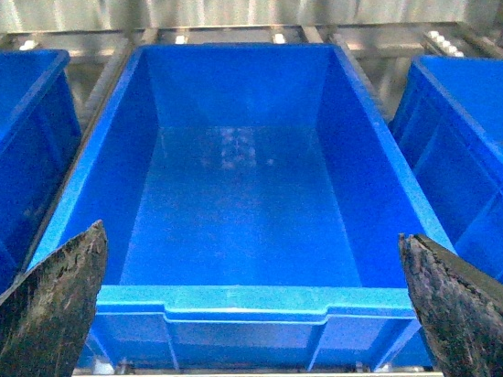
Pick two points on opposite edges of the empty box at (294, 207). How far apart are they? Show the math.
Actual size ≈ 36.6 cm
Edges: (58, 206), (431, 208)
Size in pixels = √((431 − 58)² + (208 − 206)²) = 373 px
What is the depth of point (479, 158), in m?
0.42
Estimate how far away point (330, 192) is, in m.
0.61
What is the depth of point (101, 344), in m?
0.34
